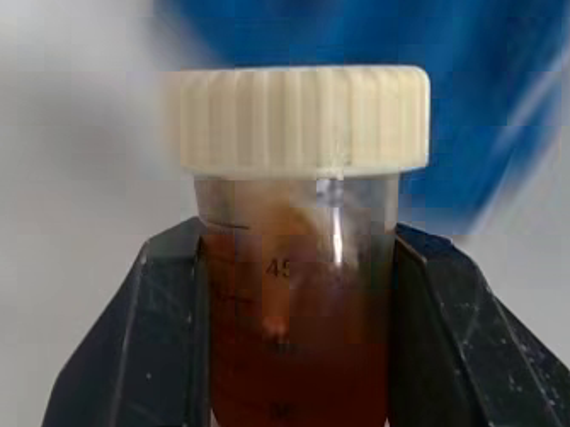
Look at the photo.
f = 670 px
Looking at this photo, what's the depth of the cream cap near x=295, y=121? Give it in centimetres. 7.6 centimetres
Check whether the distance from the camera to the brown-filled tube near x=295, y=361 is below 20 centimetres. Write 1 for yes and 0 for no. 1
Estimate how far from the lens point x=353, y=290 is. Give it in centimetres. 8.2 centimetres
